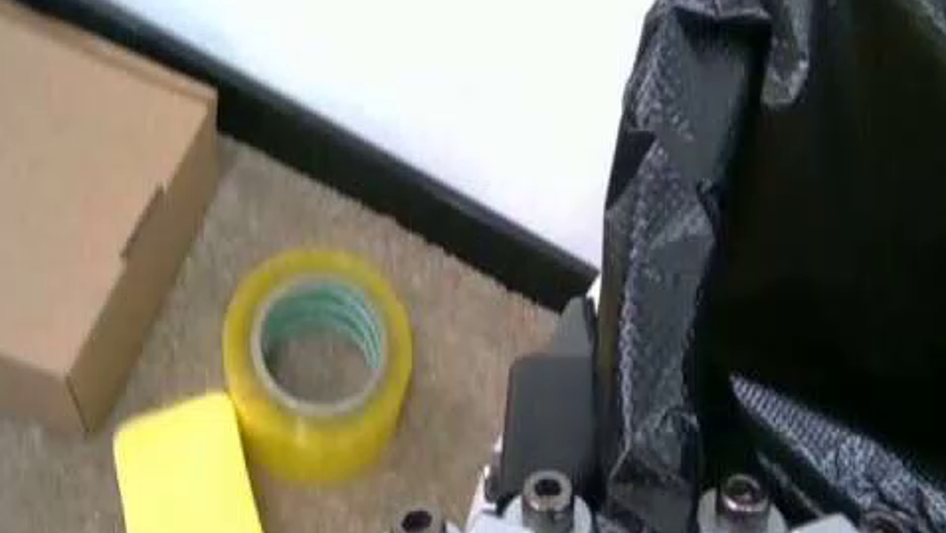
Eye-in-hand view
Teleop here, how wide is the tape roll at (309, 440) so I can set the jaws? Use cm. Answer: 11.7 cm.
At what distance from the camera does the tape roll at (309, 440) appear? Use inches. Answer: 15.9 in.
